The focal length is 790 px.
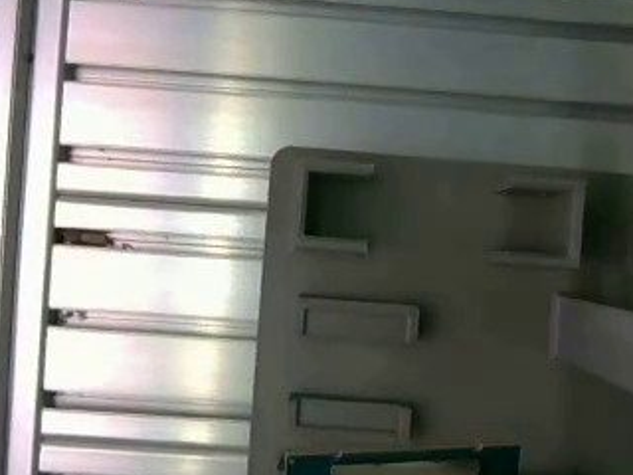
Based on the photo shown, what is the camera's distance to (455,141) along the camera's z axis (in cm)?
37.9

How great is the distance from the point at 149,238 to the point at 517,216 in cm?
17.8

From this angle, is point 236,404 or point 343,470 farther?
point 236,404

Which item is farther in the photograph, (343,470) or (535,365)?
(535,365)

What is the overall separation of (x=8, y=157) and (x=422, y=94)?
20.1 cm

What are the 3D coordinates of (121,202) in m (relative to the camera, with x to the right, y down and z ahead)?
(-0.094, -0.017, 0.383)

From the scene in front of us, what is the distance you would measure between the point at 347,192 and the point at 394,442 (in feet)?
0.391

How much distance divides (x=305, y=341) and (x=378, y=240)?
59 millimetres

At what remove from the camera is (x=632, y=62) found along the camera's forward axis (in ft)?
1.238

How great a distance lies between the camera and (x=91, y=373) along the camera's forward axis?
1.257ft

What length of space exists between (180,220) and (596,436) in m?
0.227

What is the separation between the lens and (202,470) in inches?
15.09

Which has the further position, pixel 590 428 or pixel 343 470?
pixel 590 428

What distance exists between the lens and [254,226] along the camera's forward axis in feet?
1.251

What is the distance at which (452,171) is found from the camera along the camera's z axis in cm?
37.3

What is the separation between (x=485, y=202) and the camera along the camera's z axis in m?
0.373

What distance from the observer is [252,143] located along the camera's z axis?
381mm

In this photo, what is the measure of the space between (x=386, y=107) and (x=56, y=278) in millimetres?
179

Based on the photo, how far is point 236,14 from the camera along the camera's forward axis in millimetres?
380

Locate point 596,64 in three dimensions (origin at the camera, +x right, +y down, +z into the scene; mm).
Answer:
(138, -85, 378)

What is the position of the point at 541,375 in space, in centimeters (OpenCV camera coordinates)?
(10.9, 6.7, 37.4)
